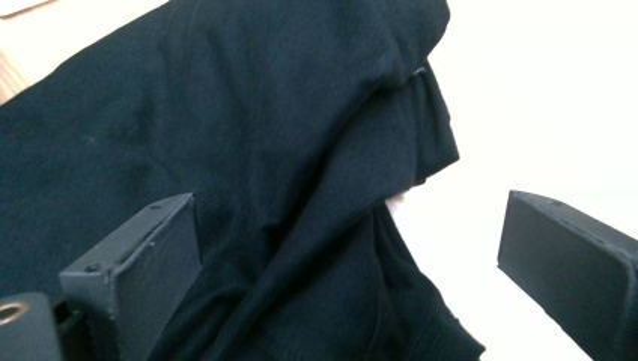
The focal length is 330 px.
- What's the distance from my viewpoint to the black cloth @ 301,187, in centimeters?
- That's 10.3 cm.
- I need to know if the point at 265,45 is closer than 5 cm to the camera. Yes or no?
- no
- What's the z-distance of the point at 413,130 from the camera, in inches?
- Roughly 5.0 in.
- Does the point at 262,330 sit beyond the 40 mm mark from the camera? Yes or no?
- yes
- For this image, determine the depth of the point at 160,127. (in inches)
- The camera is 5.4 in from the point at 160,127.
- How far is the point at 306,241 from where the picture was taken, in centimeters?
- Roughly 9.6 cm.
